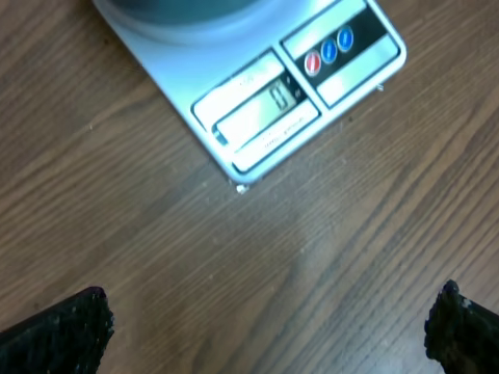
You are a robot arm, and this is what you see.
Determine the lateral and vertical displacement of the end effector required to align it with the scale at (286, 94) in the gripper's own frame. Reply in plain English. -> The gripper should go 0.7 cm to the right and 3.0 cm up.
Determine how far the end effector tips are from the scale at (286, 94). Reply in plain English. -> Something like 15.8 cm.
